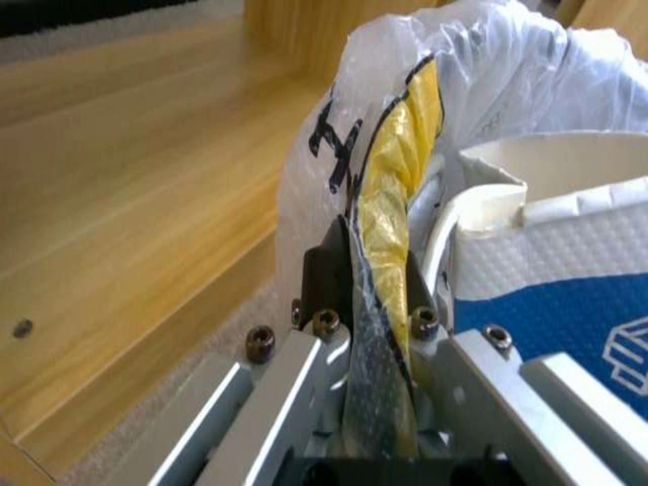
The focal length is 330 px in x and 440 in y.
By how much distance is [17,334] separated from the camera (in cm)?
28.5

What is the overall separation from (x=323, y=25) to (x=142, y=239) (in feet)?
1.39

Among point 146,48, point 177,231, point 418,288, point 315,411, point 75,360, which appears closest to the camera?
point 315,411

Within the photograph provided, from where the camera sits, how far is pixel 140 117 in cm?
46.8

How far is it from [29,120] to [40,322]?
0.24 meters

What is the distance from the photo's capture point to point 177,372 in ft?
1.23

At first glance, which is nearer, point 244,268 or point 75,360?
point 75,360

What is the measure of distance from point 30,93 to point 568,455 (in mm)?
610

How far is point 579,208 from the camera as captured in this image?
139 mm

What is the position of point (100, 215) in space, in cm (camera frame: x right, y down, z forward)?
(-25.0, -2.5, 36.8)

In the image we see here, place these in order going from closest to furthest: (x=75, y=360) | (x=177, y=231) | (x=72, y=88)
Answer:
1. (x=75, y=360)
2. (x=177, y=231)
3. (x=72, y=88)

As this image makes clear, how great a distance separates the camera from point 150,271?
347 mm

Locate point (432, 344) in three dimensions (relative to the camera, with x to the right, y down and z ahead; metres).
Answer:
(0.033, 0.023, 0.100)

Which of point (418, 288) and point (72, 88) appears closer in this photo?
point (418, 288)

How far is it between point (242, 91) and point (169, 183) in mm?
212

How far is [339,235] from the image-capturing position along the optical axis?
4.97 inches

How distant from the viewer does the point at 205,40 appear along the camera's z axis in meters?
0.62

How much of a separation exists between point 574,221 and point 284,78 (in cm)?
55.9

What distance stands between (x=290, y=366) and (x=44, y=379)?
0.982 feet

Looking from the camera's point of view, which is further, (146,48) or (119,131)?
(146,48)

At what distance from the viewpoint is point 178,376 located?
366 millimetres

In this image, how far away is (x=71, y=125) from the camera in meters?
0.43

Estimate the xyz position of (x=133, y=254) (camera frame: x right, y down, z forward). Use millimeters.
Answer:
(-204, 7, 352)
